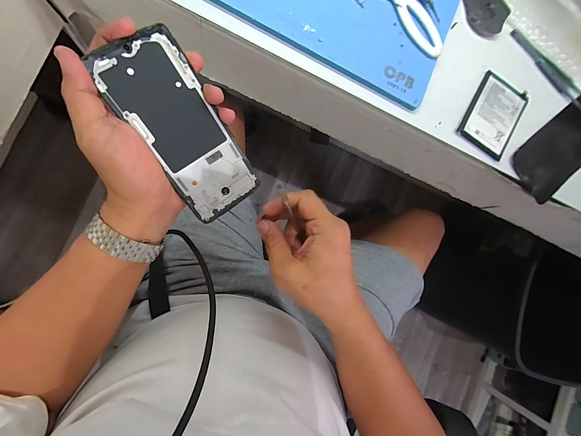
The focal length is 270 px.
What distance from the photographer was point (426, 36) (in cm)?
30.9

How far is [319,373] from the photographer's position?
1.027 ft

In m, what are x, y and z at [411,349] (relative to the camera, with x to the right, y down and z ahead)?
(0.506, 0.551, 1.140)

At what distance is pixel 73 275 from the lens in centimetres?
23.5

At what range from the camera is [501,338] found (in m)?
0.719

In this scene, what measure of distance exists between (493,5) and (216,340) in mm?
511

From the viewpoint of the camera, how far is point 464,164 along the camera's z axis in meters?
0.354

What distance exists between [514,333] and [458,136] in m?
0.645

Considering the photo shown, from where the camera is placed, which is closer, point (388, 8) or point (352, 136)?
point (388, 8)

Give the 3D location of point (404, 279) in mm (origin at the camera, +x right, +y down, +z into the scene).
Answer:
(209, 114, 504)

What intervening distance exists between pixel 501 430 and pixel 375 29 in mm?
1456

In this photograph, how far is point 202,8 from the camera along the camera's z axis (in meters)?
0.274

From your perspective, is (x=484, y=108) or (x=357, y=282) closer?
(x=484, y=108)

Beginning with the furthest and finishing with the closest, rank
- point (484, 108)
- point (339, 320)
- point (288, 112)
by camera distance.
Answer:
point (288, 112) > point (484, 108) > point (339, 320)

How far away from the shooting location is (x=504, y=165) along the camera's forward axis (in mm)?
330

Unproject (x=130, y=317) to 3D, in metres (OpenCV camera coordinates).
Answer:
(-0.219, 0.136, 0.373)

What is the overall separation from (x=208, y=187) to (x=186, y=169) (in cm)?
2.6

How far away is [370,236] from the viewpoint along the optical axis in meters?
0.582

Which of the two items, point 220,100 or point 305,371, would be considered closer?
point 220,100

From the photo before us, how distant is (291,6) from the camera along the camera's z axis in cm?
28.5

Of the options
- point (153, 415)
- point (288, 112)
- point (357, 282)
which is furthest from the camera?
point (357, 282)

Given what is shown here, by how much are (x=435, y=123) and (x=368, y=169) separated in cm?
81.4

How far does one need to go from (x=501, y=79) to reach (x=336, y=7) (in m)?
0.222
